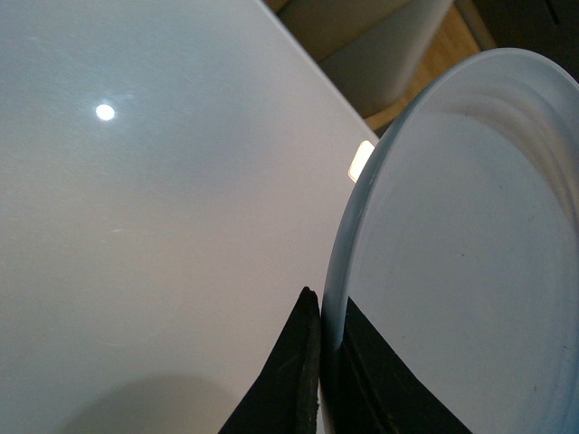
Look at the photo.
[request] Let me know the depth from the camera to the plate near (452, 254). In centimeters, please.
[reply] About 14.3 centimeters
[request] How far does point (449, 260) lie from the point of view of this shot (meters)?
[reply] About 0.142 meters
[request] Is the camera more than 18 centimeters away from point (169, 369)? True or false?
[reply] True
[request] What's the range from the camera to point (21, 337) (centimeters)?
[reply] About 28.0 centimeters
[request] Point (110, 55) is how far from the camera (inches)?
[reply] About 14.3 inches
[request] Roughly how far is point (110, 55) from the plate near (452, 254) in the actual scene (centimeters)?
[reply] About 37.7 centimeters
